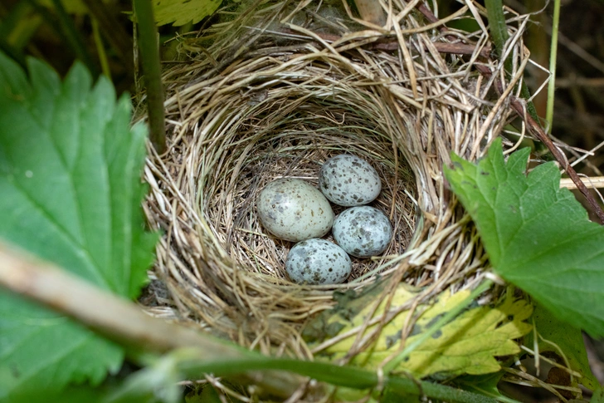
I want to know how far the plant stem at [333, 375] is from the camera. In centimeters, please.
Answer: 18.6 centimeters.
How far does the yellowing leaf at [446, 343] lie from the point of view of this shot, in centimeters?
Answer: 21.5 centimeters.
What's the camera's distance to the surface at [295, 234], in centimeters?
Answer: 30.7 centimeters.
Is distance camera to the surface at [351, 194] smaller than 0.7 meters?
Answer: Yes.
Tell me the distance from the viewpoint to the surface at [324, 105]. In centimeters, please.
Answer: 29.7 centimeters.
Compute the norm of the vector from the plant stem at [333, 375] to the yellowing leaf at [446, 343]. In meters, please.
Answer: 0.046 meters.
